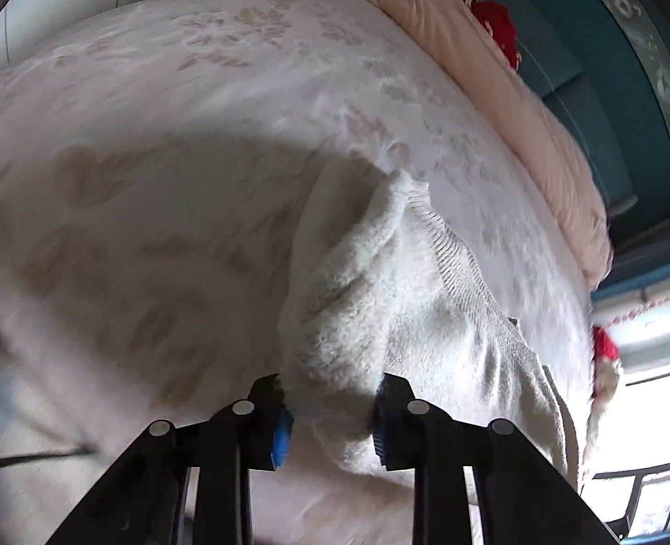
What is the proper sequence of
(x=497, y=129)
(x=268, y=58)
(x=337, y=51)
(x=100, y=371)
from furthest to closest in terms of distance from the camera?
(x=497, y=129) → (x=337, y=51) → (x=268, y=58) → (x=100, y=371)

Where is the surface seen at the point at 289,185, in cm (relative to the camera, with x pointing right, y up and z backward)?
(-3.6, 7.1, -22.1)

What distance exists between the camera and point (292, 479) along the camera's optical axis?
15.6cm

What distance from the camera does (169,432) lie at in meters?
0.06

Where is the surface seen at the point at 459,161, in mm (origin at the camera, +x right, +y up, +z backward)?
(218, 195, -437)

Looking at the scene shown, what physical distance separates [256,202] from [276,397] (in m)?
0.15

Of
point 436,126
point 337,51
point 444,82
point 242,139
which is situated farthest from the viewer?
point 444,82

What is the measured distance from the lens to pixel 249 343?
0.17 meters

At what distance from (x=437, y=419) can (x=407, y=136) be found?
379mm

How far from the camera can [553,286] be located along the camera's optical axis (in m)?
0.61

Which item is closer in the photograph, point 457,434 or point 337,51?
point 457,434

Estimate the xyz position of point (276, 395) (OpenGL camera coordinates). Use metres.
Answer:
(-0.019, -0.039, -0.084)

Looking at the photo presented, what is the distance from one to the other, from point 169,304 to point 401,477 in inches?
8.47

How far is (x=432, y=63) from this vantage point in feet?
2.03

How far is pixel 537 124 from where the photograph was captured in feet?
2.27

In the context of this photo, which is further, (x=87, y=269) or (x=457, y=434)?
(x=87, y=269)

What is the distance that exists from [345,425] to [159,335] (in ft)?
0.39

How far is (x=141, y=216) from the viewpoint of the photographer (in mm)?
148

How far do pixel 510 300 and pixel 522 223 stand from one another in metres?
0.28

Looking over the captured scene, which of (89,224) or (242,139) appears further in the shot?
(242,139)

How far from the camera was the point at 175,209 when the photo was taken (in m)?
0.16

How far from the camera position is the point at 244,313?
0.17m

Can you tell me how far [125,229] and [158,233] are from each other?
0.074 feet
